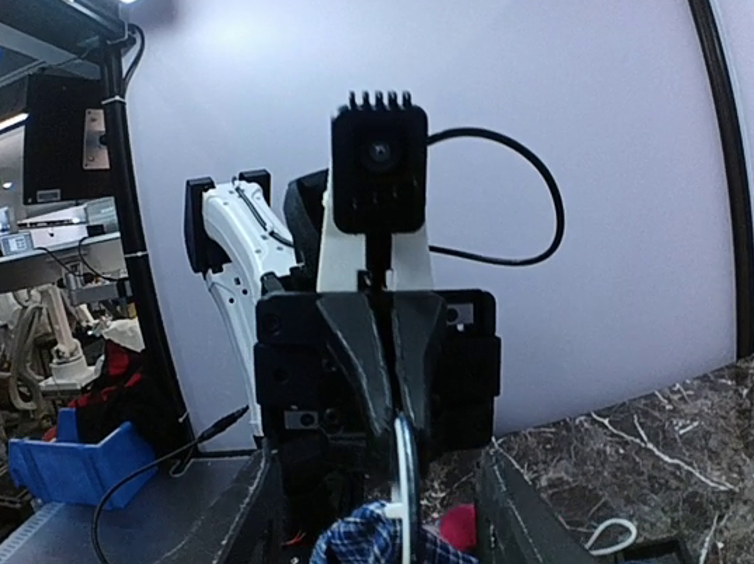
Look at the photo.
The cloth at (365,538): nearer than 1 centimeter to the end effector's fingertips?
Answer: No
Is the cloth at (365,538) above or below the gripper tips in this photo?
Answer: Below
